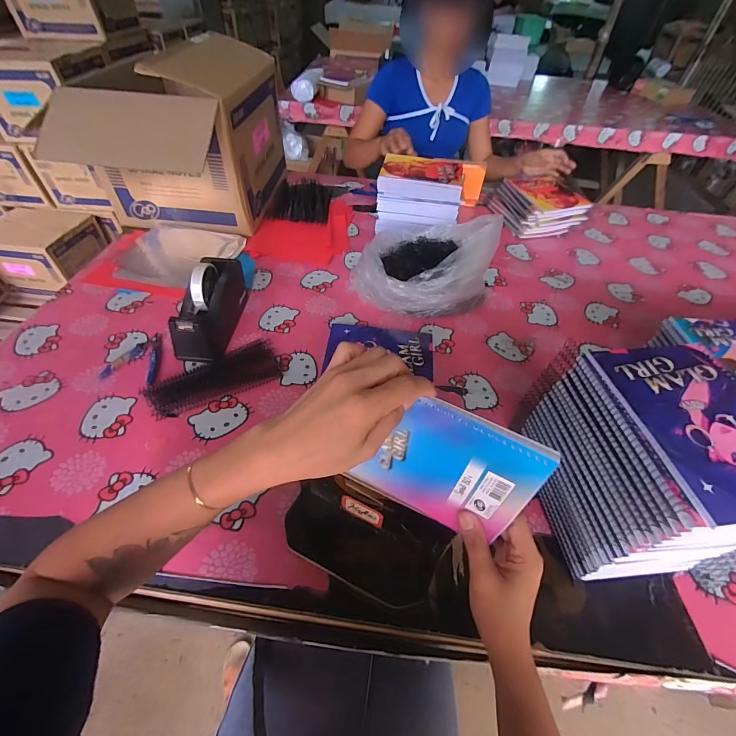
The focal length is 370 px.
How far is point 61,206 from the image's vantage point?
210.7 cm

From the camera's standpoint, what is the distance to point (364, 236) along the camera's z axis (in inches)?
40.11

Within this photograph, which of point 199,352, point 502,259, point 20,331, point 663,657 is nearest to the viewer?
point 663,657

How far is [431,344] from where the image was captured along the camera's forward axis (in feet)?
2.403

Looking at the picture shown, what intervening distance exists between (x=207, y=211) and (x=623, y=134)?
213.6 centimetres

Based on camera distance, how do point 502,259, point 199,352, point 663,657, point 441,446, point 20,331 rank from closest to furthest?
point 441,446 → point 663,657 → point 199,352 → point 20,331 → point 502,259

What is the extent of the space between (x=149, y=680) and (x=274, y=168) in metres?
1.533

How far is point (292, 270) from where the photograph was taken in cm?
89.0

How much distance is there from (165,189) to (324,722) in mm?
1088

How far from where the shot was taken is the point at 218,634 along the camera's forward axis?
114.1 centimetres

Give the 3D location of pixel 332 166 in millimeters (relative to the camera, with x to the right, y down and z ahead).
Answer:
(-224, -1288, 2386)

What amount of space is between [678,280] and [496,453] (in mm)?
987

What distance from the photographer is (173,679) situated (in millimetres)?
1080

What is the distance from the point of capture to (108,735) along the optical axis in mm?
996

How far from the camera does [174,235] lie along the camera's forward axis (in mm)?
1006

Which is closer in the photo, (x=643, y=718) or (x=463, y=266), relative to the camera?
(x=463, y=266)

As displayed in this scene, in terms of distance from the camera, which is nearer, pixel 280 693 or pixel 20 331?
pixel 280 693

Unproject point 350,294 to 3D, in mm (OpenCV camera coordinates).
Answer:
(-39, -162, 825)

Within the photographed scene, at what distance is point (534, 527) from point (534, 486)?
10.06 inches

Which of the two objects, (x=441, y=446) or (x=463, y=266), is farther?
(x=463, y=266)

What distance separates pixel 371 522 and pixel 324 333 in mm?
391

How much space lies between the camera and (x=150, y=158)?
866 millimetres

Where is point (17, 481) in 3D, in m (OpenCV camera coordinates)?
(-0.484, 0.156, 0.516)
